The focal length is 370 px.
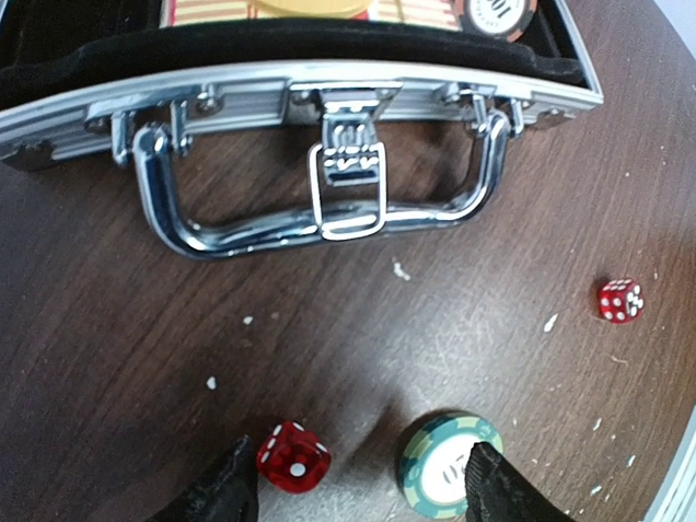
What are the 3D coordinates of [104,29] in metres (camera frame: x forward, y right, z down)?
(0.088, -0.081, -0.077)

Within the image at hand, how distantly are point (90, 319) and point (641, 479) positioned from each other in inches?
11.18

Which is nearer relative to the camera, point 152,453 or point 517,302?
point 152,453

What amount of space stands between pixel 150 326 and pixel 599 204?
187mm

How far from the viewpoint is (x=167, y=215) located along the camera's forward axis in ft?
0.274

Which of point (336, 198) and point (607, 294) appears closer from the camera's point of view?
point (336, 198)

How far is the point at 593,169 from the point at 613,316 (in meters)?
0.070

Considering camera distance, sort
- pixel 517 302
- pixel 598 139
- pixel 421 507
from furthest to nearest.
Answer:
pixel 598 139, pixel 517 302, pixel 421 507

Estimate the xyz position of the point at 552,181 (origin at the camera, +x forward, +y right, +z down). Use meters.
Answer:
(0.137, 0.086, -0.034)

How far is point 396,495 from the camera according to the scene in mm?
108

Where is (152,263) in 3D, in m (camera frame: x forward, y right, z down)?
(0.096, -0.056, 0.000)

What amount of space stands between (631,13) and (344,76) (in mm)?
293

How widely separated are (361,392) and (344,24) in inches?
4.02

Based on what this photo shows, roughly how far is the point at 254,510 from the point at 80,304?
0.258 ft

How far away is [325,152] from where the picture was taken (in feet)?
0.283

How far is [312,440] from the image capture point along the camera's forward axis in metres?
0.093

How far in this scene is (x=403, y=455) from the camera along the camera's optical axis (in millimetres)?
110

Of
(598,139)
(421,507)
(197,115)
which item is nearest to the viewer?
(197,115)

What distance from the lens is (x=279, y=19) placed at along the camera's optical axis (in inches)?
2.82

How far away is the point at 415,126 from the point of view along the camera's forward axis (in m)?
0.121

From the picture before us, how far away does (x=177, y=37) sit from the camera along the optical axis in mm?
65

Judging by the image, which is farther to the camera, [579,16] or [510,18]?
[579,16]

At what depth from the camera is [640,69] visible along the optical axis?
0.176 metres
